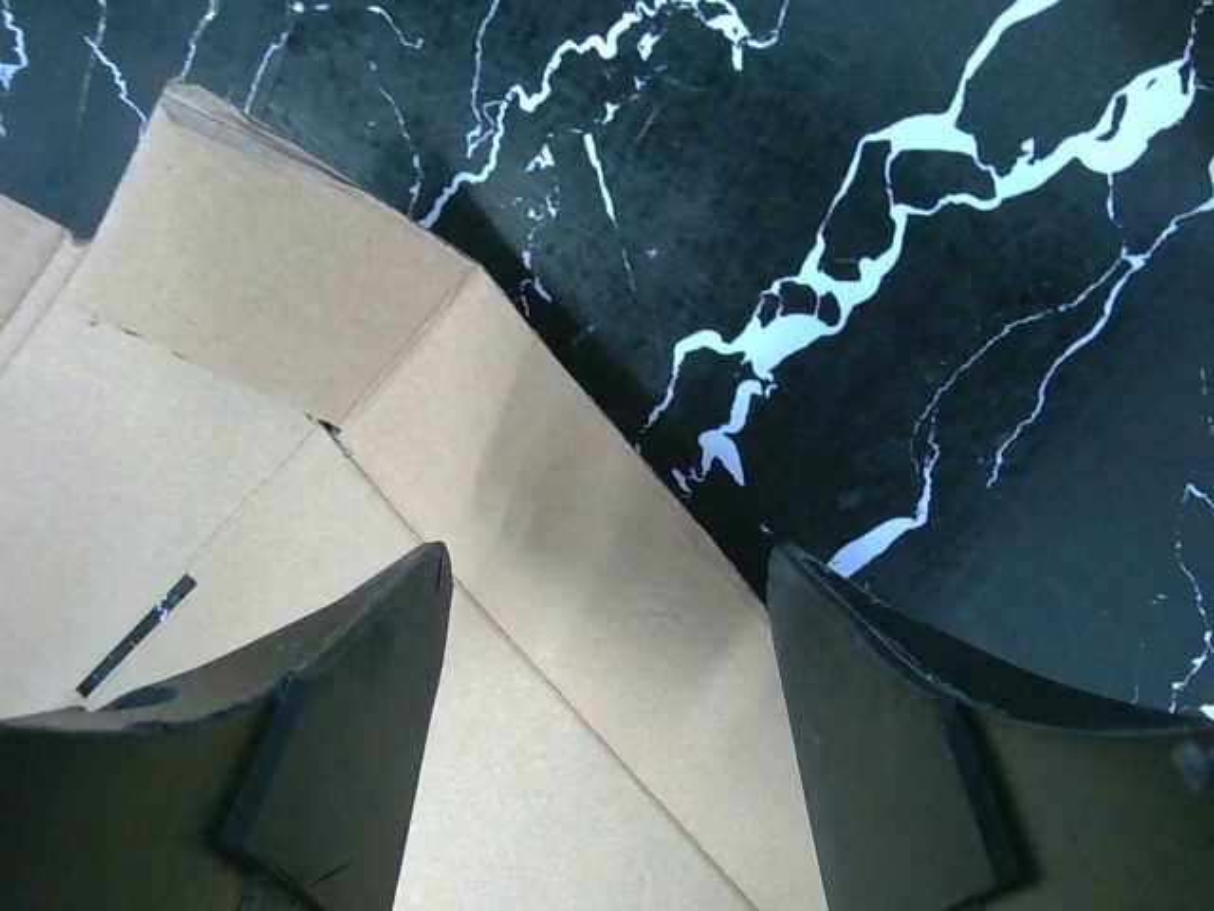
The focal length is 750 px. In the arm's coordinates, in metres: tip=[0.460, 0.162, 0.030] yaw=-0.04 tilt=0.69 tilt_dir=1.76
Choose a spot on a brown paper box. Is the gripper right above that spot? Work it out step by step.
Brown paper box: at (247, 304)
Going straight down, the gripper lands at: (619, 536)
Gap right in the image ~ -0.070 m
Gap up in the image ~ 0.051 m
Image right, in the arm's axes = (cos(yaw), sin(yaw)) = (cos(-0.04), sin(-0.04)) = (0.999, -0.040)
Image up, in the arm's axes = (-sin(yaw), cos(yaw)) = (0.040, 0.999)
Move = gap right * image right + gap up * image up = -0.070 * (0.999, -0.040) + 0.051 * (0.040, 0.999) = (-0.068, 0.054) m
New position = tip + move = (0.460, 0.162) + (-0.068, 0.054) = (0.392, 0.216) m
Length of the move = sqrt((-0.068)**2 + 0.054**2) = 0.087 m
Lined up (within 0.02 m)? 0.087 >= 0.02, so no
